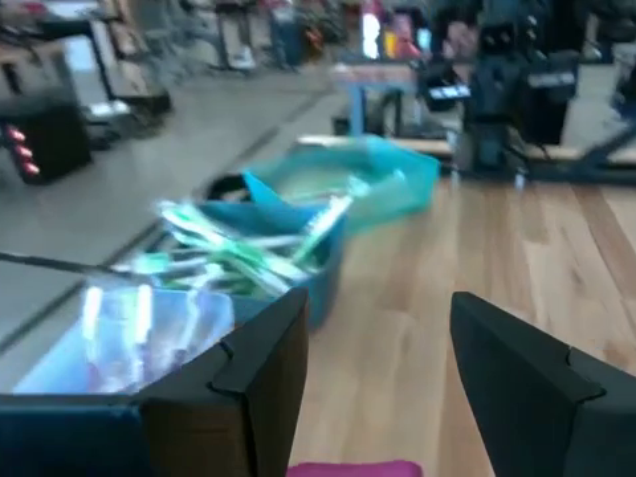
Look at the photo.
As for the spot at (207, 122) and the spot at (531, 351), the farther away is the spot at (207, 122).
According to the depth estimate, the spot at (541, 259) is 52.2 cm from the camera.
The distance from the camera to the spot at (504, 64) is 51.7 cm.
